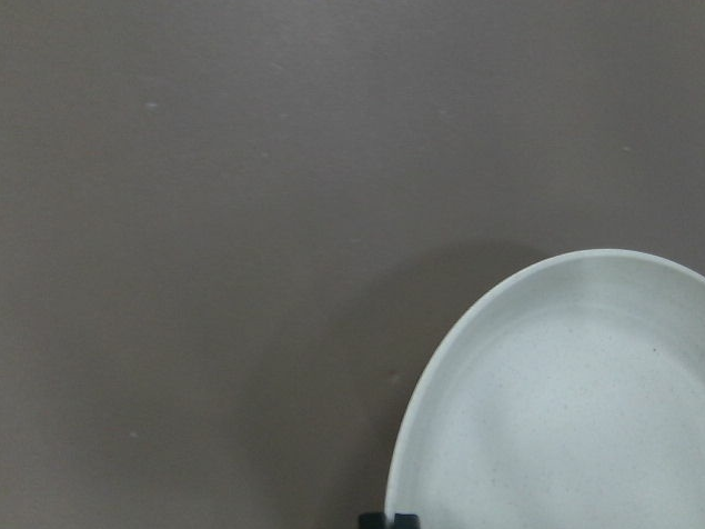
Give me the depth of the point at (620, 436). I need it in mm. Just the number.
209

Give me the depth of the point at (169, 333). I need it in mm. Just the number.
167

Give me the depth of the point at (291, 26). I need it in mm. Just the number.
195

